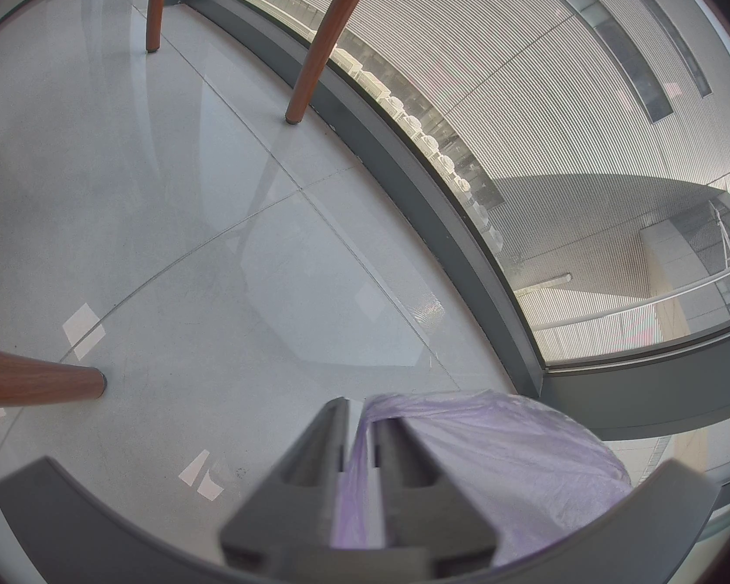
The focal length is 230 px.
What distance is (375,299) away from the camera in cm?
29.8

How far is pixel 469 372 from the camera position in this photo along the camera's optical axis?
14.69 inches

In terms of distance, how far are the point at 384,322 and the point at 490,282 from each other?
9.22 inches

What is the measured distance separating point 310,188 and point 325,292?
0.14m

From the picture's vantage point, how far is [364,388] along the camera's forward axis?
0.26 metres

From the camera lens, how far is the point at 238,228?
22.0cm

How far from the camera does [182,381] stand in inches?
6.22

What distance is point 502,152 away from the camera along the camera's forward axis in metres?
0.30

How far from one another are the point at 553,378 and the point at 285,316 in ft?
1.99

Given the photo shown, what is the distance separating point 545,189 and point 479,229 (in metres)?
0.14

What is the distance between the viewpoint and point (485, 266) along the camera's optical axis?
0.39m

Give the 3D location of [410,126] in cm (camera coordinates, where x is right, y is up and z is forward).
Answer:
(8.5, 29.6, 34.7)

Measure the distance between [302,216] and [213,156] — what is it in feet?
0.46

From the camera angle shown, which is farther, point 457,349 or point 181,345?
point 457,349

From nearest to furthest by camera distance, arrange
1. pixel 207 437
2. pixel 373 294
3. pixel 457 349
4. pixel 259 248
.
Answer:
pixel 207 437 < pixel 259 248 < pixel 373 294 < pixel 457 349

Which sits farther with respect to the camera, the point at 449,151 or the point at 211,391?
the point at 449,151

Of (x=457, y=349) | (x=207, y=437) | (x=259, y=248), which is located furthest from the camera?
(x=457, y=349)

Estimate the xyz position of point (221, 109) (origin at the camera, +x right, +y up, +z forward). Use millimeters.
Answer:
(-203, 263, 231)

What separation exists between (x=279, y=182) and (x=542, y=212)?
0.41 meters

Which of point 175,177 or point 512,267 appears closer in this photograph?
point 175,177

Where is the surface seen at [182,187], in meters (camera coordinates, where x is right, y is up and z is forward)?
(-0.202, 0.116, 0.191)

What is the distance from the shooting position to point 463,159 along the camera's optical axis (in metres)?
0.34

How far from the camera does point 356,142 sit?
0.33 m
